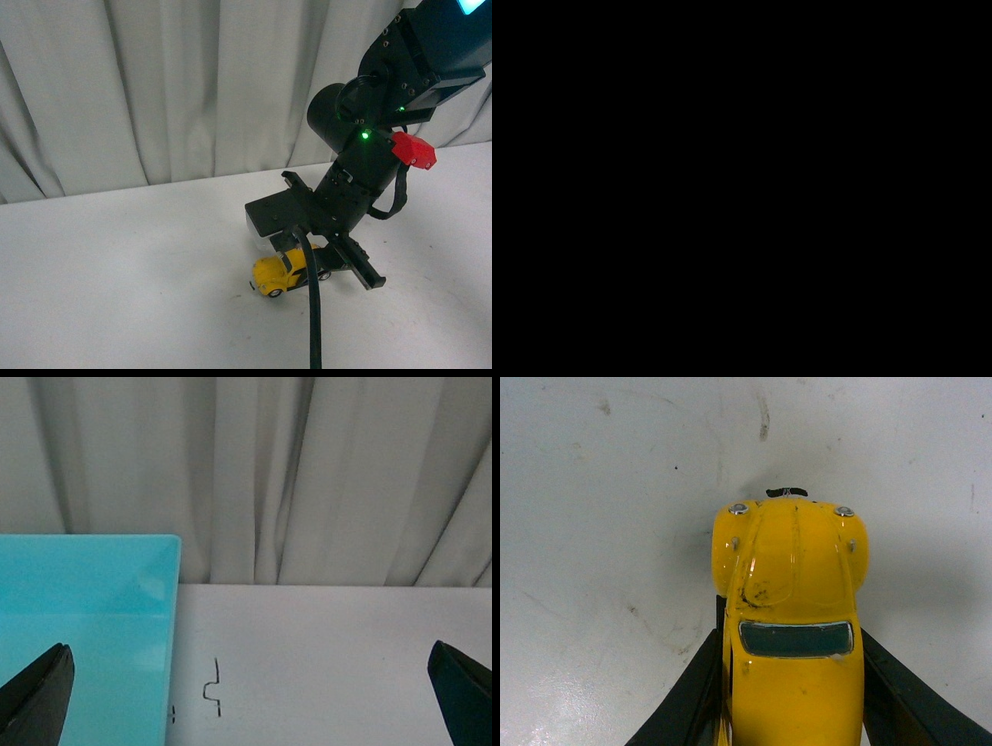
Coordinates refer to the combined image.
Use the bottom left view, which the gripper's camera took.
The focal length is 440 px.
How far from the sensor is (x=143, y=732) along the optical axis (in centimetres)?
36.9

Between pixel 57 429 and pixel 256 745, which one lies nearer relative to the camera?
pixel 256 745

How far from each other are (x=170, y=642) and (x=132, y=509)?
21.4 cm

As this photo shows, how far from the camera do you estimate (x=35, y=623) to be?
1.554ft

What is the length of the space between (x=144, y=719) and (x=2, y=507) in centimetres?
28.0

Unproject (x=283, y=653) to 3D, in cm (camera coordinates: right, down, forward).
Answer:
(3.8, 9.5, 46.6)

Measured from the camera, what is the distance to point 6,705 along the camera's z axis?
0.241 feet

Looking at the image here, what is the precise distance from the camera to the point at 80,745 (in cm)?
35.3

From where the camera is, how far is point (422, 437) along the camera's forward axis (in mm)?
451

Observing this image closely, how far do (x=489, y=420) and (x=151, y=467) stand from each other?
349 millimetres

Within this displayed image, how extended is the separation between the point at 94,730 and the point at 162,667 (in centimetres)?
9.0

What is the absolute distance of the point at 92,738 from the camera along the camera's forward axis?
0.359 metres

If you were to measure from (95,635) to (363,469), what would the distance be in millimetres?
332

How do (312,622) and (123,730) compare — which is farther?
(312,622)

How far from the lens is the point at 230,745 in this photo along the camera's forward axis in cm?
36.9

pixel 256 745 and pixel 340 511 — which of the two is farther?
pixel 340 511

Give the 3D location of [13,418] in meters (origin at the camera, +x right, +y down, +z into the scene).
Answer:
(-0.225, -0.139, 0.406)

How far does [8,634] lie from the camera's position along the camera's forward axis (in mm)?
456

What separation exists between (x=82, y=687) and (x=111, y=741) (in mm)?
70

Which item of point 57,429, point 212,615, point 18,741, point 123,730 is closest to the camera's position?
point 18,741

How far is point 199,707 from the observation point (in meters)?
0.397

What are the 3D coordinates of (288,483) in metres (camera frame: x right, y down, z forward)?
(0.045, -0.084, 0.483)

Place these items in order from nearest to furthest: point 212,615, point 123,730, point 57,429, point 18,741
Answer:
point 18,741, point 123,730, point 57,429, point 212,615
